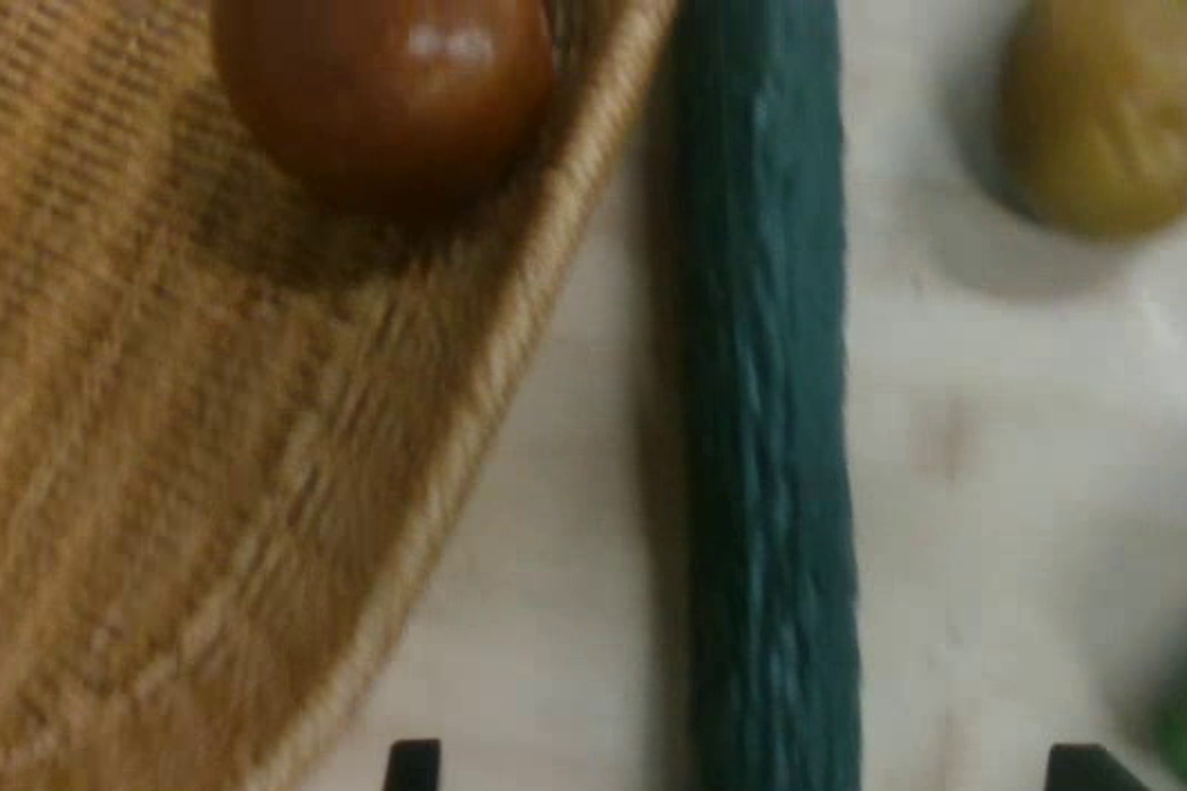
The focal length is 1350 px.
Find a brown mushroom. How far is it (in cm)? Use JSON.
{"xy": [387, 83], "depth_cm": 26.3}
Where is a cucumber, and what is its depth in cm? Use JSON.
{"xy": [763, 559], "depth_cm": 27.4}
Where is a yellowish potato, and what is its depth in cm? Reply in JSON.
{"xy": [1114, 112], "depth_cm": 27.7}
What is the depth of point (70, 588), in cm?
30.2
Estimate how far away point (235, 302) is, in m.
0.314
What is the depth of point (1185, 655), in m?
0.298
